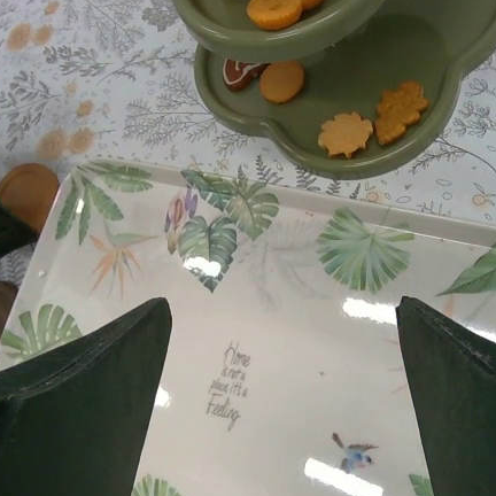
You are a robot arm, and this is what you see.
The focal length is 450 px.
Query: Image-space vertical direction needed to move the leaf-print tray seen at (x=283, y=417) onto the round brown biscuit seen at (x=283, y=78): up or down?
Result: up
Query: Determine whether a 7.3 cm forward translation of the gripper leaves the fingertips short of the point level with the leaf-print tray seen at (x=283, y=417). Yes or no?
Result: no
Query: If the camera-carrying gripper advances 50 cm, do the fingertips stop short of the point even with the round brown biscuit? Yes or no?
Result: no
